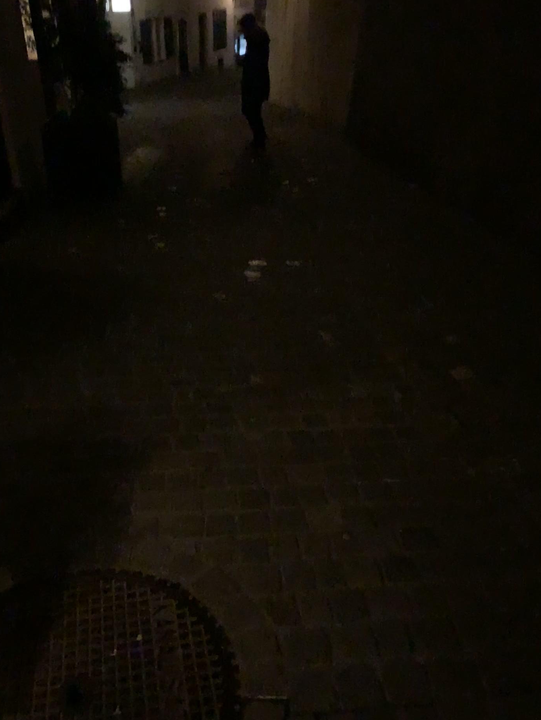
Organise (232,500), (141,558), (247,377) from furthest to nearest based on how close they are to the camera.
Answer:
(247,377) → (232,500) → (141,558)

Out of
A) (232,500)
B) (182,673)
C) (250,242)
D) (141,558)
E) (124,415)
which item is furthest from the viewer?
(250,242)

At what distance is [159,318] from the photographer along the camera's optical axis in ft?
10.5

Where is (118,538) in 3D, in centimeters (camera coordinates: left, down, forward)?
(44, 52, 181)

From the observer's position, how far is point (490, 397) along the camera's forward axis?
2.56 metres

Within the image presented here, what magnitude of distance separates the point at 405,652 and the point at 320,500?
570mm

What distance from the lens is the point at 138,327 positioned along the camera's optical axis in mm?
3090

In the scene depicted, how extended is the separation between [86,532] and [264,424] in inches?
31.1

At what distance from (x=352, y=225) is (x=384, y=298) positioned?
135 cm

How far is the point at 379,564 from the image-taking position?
5.74 ft

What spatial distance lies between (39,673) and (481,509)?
134cm

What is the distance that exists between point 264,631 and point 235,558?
10.0 inches

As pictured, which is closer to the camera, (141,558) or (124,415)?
(141,558)

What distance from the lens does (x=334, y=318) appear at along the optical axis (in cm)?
329

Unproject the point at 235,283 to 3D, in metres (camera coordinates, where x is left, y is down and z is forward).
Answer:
(0.21, -0.46, 3.72)

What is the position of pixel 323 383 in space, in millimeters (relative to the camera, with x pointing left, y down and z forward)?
(-225, 99, 2659)

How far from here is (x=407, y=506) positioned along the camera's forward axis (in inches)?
77.8

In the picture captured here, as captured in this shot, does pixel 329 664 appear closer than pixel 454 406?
Yes

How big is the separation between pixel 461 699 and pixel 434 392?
4.60 ft

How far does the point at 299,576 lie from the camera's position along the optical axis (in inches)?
67.1

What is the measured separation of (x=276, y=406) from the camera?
2474 millimetres

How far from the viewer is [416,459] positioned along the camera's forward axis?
7.21 feet
